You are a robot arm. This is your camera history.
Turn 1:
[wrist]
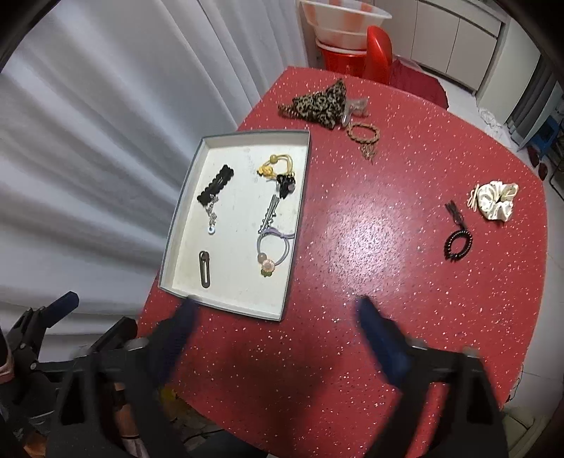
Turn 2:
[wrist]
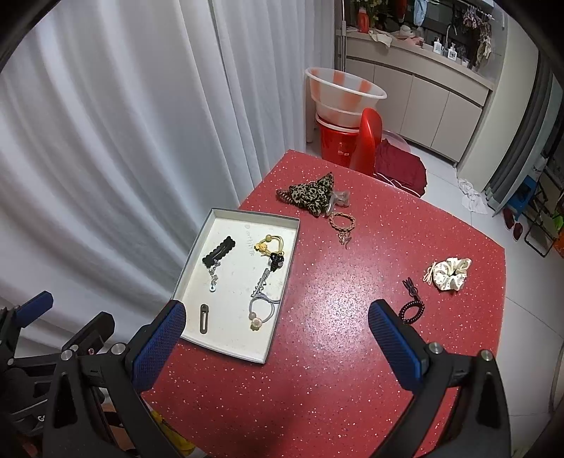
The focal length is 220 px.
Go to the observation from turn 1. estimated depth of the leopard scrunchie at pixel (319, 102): 33 centimeters
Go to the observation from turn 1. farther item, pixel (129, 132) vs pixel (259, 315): pixel (129, 132)
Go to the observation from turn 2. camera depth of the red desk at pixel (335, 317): 37 centimeters
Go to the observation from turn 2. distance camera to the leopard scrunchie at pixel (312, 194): 48 centimeters
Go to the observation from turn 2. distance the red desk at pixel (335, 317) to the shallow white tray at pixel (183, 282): 31 centimeters
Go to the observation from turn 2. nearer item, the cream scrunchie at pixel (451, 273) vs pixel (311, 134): the cream scrunchie at pixel (451, 273)
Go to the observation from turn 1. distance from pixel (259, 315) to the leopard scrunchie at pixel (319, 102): 37 centimeters
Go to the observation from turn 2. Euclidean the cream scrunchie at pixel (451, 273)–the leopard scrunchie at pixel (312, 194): 37 centimeters
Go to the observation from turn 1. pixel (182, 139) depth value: 49 centimeters
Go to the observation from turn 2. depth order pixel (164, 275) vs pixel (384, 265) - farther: pixel (164, 275)
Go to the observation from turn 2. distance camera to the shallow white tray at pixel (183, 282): 42 centimeters
